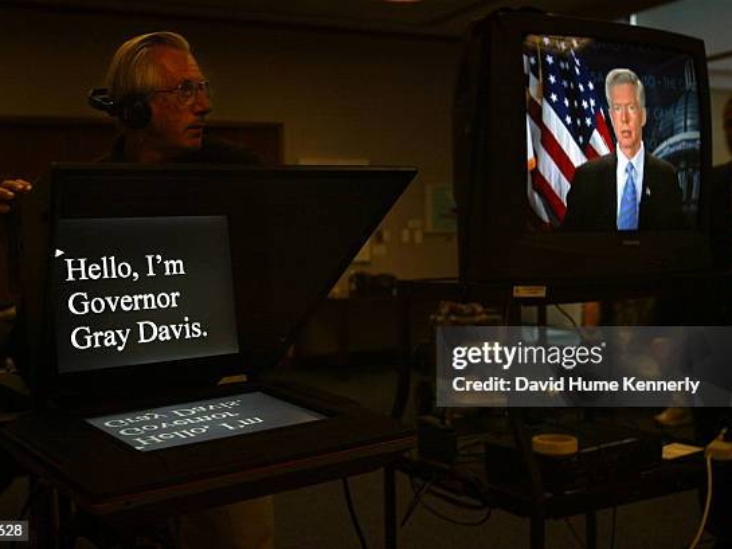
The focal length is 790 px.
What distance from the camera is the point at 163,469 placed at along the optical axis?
64cm

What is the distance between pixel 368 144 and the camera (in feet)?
20.6

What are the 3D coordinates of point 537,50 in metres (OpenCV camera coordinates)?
(0.27, -0.35, 1.25)

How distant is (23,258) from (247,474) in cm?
34

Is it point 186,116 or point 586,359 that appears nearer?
point 186,116

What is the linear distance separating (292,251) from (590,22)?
670 mm

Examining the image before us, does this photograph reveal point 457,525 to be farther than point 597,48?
Yes

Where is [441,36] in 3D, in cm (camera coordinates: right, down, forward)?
(61, -194, 646)

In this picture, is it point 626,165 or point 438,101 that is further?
point 438,101

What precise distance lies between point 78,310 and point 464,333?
124cm

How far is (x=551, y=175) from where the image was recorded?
1.26m

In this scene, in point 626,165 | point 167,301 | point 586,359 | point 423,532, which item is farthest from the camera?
point 423,532

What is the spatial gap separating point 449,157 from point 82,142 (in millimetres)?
2899

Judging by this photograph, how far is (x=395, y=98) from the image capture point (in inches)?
252

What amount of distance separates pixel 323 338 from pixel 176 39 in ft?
16.6

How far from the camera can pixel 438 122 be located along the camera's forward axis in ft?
21.7

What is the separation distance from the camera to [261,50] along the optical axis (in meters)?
5.85

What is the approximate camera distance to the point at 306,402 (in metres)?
0.84

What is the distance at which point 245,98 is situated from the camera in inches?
229

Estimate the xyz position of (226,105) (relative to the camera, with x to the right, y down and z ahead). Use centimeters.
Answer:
(-101, -123, 573)

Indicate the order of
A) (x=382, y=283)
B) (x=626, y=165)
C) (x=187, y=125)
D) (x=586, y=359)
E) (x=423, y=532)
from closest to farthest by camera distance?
1. (x=187, y=125)
2. (x=626, y=165)
3. (x=586, y=359)
4. (x=423, y=532)
5. (x=382, y=283)

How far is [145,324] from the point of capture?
89 centimetres

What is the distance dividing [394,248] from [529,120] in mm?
5183
